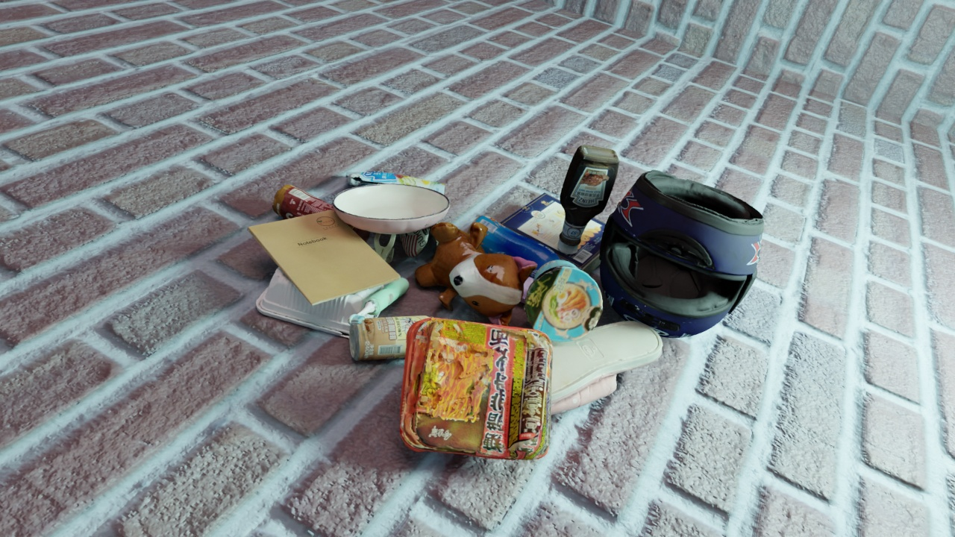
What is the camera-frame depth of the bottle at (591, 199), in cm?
114.8
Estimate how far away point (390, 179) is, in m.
1.295
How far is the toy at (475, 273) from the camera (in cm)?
106.1
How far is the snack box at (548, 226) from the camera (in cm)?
127.9
